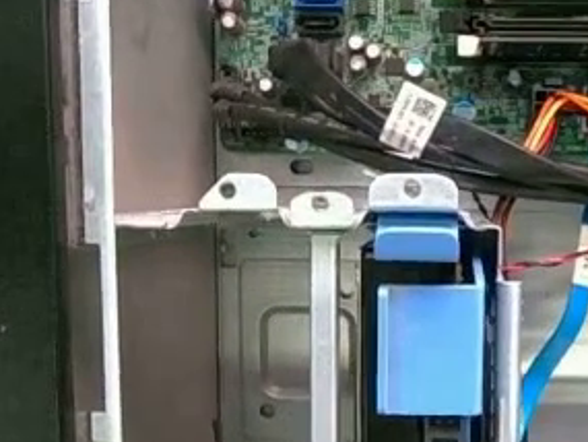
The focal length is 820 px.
Find the depth of the spot at x=403, y=42. [inches] Tell me briefly.
11.6 in from the camera.
Looking at this photo, what's the depth of the spot at x=188, y=360? [inches] Tell me briefly.
11.2 in.
Kindly provide the distance between the spot at x=403, y=42 and the spot at x=475, y=29. [inches] Tell me briefly.
About 1.1 in.
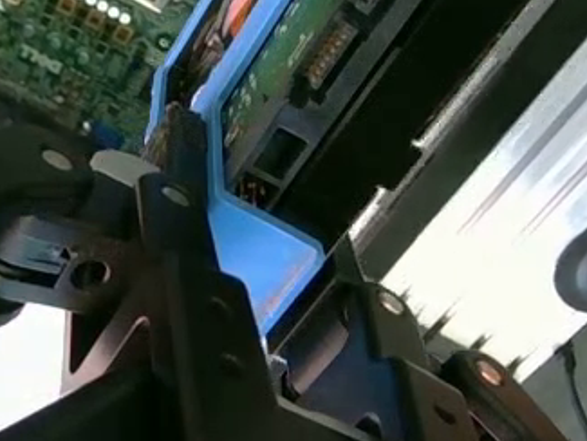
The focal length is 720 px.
Find the depth of the spot at x=425, y=205. [inches] Tell me briefly.
12.6 in from the camera.
Looking at this photo, what's the depth of the spot at x=123, y=170? [inches] Tell me briefly.
4.9 in.
Kindly provide the distance between the spot at x=497, y=67 and the spot at x=322, y=11. [inches] Tell me briefly.
About 6.9 in.
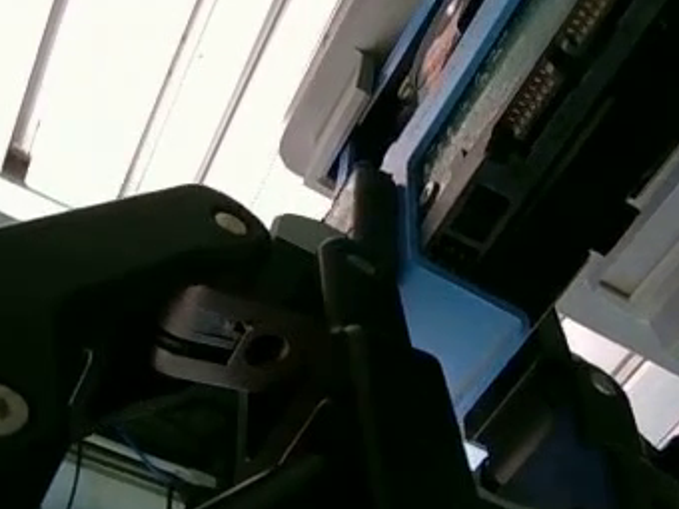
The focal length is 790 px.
Find the depth of the spot at x=608, y=500. [inches] Tell me briefly.
3.7 in from the camera.
Looking at this photo, what's the depth of the spot at x=528, y=432? [inches] Tell me briefly.
5.0 in.
Kindly provide the distance between the spot at x=8, y=98 and the spot at x=536, y=406. [inches] Tell me briefly.
About 8.6 in.
